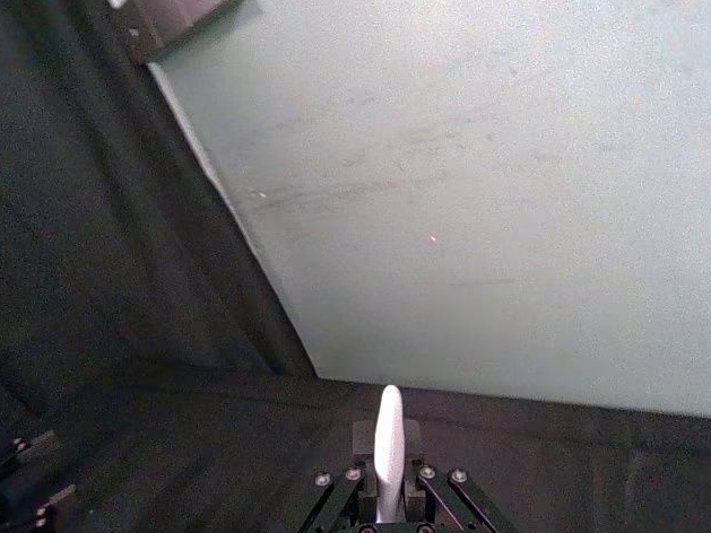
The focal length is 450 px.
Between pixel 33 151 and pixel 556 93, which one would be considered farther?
pixel 33 151

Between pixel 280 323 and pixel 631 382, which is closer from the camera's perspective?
pixel 631 382

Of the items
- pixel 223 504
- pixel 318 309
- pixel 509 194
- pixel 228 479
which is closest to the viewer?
pixel 223 504

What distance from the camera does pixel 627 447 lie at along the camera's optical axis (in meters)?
0.334

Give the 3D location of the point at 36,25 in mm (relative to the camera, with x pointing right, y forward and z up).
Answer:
(-508, 707, 385)

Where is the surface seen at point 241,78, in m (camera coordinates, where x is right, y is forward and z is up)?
(-0.188, 0.733, 0.311)

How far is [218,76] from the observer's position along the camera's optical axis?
752 mm

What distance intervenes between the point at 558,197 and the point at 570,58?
0.170 meters

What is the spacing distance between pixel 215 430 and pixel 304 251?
409mm

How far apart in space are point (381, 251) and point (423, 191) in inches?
5.78

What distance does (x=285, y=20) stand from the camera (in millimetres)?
642

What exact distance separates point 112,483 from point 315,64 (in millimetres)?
618

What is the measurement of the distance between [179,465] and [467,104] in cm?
57.1

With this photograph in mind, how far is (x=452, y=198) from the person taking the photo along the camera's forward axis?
663 mm

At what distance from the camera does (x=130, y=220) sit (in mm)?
828

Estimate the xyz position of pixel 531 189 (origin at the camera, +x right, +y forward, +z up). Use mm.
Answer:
(237, 598, 104)

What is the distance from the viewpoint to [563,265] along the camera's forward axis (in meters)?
0.633

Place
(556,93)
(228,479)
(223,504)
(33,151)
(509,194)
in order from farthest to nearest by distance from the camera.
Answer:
(33,151) > (509,194) > (556,93) > (228,479) > (223,504)

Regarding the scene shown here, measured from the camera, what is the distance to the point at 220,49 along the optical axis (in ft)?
2.366

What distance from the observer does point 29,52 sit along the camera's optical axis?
27.84 inches

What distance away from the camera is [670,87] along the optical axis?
47.0 centimetres

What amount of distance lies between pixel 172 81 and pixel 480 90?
1.853 ft
